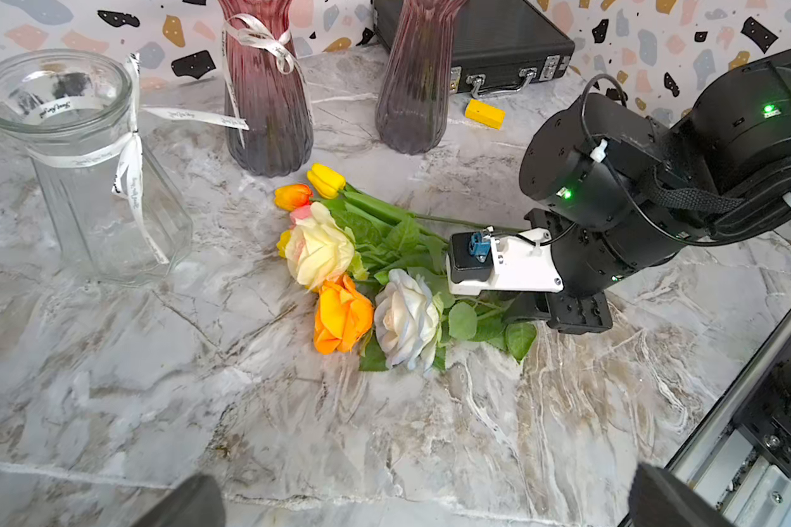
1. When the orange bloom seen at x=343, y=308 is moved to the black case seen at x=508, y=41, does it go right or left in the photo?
right
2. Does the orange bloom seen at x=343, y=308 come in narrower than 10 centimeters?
Yes
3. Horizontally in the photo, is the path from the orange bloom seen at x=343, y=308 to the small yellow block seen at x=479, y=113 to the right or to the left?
right
